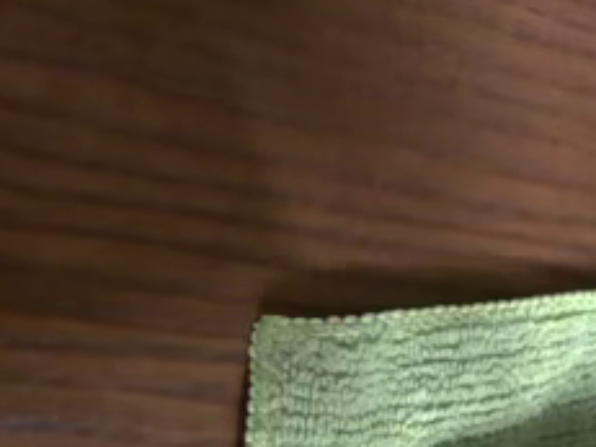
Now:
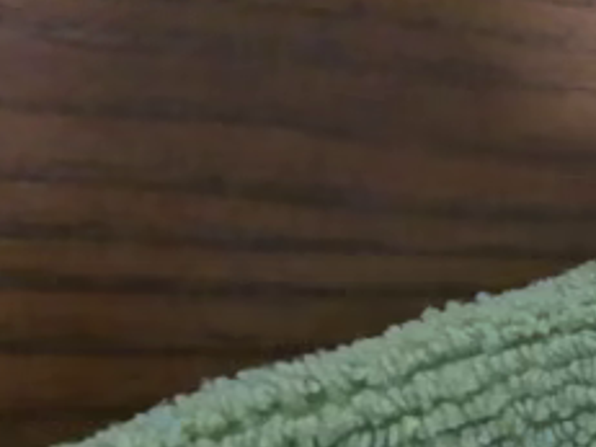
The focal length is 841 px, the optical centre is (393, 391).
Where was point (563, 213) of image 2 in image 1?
[551, 219]
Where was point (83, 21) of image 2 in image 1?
[313, 76]
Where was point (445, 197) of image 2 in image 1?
[488, 202]
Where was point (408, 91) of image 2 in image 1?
[476, 136]
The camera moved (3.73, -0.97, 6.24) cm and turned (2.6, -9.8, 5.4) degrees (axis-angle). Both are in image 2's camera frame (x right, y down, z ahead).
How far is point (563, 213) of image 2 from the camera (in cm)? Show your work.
Same point in image 1: (551, 219)
Lens distortion: small
Corrected for the turn = (551, 219) rotated by (-2.6, 9.8, -5.4) degrees = (688, 230)
Shift in x = 688 − 563 = 125 px
Pixels from centre = 688 − 393 = 295 px
Depth = (focal length × move right − pixels from centre × move ahead) / shift = (841 × 3.73 − 295 × 6.24) / 125 = (3136.93 − 1840.8) / 125 = 1296.13 / 125 = 10.4 cm
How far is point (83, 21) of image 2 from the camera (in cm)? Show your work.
Same point in image 1: (313, 76)
Lens distortion: small
Corrected for the turn = (313, 76) rotated by (-2.6, 9.8, -5.4) degrees = (430, 122)
Shift in x = 430 − 83 = 347 px
Pixels from centre = 430 − 393 = 37 px
Depth = (focal length × move right − pixels from centre × move ahead) / shift = (841 × 3.73 − 37 × 6.24) / 347 = (3136.93 − 230.88) / 347 = 2906.05 / 347 = 8.4 cm
